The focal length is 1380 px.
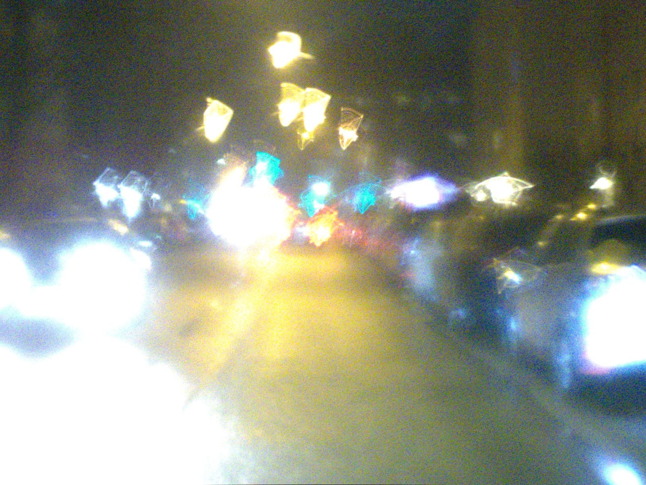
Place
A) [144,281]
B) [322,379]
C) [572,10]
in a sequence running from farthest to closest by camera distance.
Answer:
[572,10] > [144,281] > [322,379]

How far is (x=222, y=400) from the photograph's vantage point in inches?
460

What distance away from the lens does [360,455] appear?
8966mm

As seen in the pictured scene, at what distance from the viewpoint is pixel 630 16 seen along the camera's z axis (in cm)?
5231

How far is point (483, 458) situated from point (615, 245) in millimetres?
2787

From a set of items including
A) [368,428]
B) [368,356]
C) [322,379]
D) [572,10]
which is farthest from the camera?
[572,10]

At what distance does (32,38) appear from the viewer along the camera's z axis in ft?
163

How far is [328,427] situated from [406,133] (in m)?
55.1

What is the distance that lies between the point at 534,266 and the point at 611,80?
44.6 m

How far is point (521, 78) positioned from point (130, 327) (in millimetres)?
56270

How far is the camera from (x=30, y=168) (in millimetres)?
49909

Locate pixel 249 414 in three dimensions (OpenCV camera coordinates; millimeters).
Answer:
(-570, 1323, 10714)

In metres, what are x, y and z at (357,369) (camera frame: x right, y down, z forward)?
(0.35, 1.28, 14.13)

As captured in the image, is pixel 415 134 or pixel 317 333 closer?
pixel 317 333

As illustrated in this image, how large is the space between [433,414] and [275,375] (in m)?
2.76

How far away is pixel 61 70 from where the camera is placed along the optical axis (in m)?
50.6

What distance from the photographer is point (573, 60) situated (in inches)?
2521

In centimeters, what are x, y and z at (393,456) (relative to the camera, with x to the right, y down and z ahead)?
(46, 137, 893)

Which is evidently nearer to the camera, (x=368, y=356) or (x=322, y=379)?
(x=322, y=379)

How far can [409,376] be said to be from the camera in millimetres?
13631

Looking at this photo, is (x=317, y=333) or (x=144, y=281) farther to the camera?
(x=317, y=333)

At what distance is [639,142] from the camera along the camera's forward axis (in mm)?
50295

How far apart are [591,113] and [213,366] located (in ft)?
171
